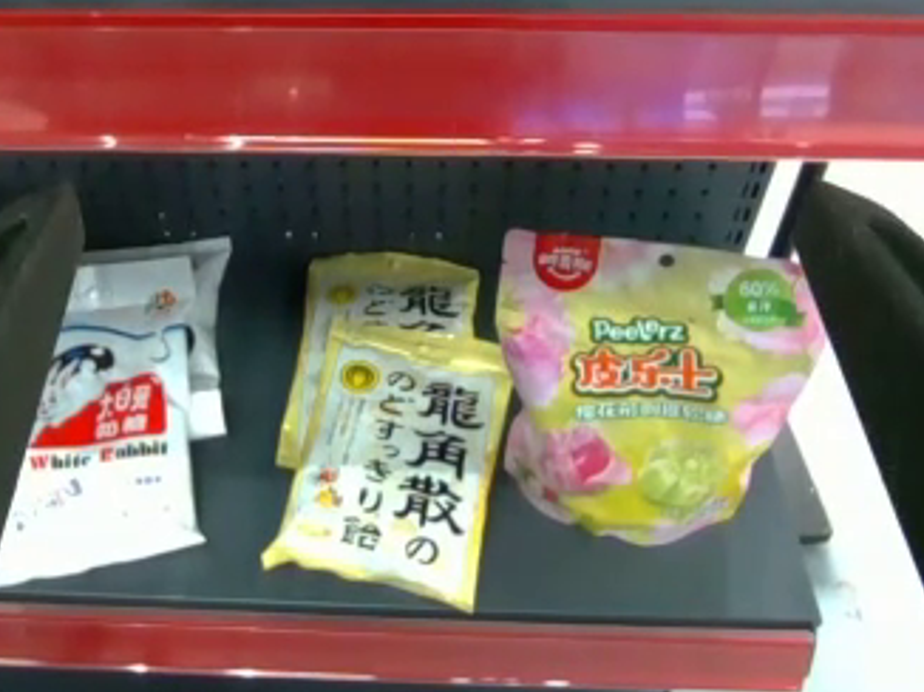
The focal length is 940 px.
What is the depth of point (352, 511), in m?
0.59
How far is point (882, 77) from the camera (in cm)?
25.6
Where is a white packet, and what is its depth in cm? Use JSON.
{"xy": [103, 497], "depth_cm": 59.9}
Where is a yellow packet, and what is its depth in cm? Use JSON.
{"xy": [412, 401], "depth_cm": 64.7}
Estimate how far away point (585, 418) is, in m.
0.55
